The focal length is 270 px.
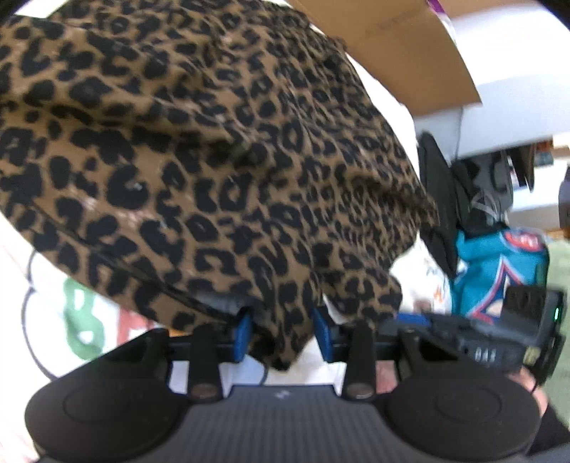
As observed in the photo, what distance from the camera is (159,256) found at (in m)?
0.143

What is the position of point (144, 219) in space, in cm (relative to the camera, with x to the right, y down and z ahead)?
(-8.2, -1.9, 14.1)

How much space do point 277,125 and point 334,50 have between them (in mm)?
208

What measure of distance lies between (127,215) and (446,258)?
584 mm

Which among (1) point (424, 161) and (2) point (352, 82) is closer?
(2) point (352, 82)

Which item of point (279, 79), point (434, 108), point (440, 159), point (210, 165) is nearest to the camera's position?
point (210, 165)

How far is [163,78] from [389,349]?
19.7 cm

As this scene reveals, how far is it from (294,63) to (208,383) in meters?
0.299

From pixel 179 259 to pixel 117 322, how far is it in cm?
5.4

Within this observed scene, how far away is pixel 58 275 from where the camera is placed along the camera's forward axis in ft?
0.342

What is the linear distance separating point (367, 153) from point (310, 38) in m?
0.176

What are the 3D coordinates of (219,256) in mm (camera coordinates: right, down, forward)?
(-40, 3, 166)

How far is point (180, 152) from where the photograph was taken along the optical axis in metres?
0.153

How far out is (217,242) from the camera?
0.169m

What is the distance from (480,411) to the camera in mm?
39

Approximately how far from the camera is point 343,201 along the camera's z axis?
10.48 inches

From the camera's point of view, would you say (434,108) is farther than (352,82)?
Yes

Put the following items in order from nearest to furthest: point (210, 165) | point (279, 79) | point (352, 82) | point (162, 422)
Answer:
point (162, 422), point (210, 165), point (279, 79), point (352, 82)

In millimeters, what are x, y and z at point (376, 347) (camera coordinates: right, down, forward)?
(34, 35, 87)

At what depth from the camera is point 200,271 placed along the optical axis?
156 mm

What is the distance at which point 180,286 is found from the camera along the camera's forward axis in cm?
14.5

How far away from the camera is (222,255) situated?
0.168 metres

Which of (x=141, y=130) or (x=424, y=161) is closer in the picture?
(x=141, y=130)
